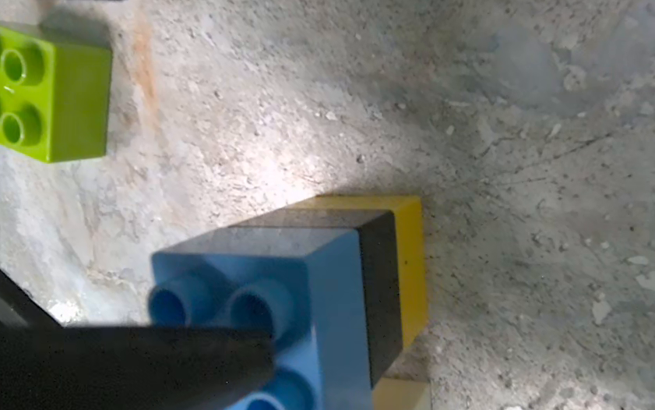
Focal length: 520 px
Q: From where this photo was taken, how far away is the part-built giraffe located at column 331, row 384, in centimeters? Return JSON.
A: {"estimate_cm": 8.6}
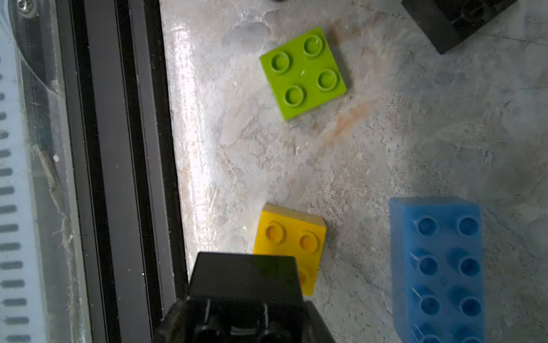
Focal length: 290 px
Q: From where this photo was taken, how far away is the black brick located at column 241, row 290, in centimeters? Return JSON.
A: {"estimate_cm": 8.5}
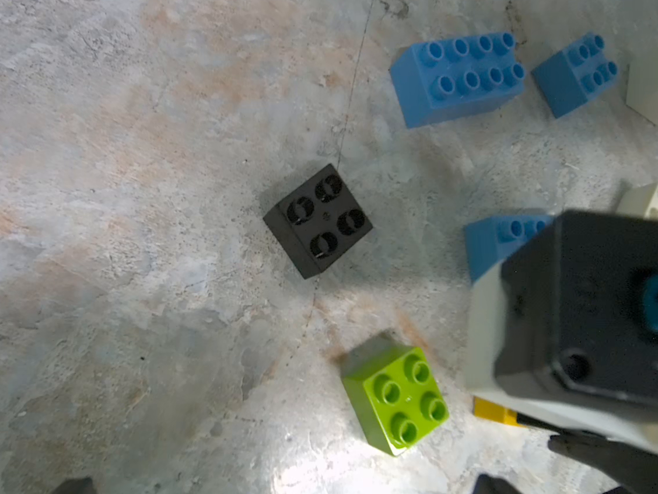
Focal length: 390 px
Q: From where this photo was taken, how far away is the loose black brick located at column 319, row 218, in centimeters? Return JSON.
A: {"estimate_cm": 16.1}
